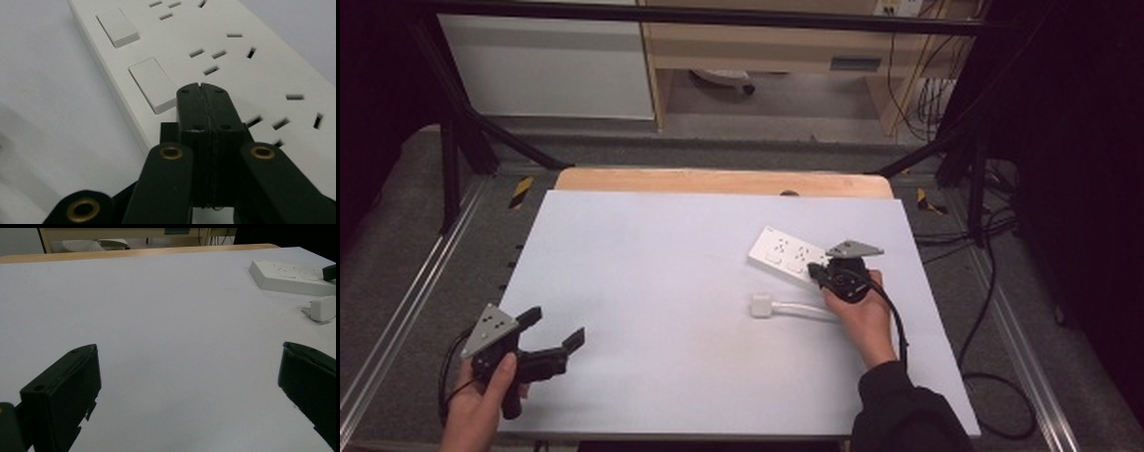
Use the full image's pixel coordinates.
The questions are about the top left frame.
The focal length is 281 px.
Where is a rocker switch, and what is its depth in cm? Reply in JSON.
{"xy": [156, 87], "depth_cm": 12.4}
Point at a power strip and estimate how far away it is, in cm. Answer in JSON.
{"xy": [224, 58], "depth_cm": 13.3}
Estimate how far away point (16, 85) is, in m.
0.157
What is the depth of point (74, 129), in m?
0.141
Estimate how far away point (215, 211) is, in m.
0.088
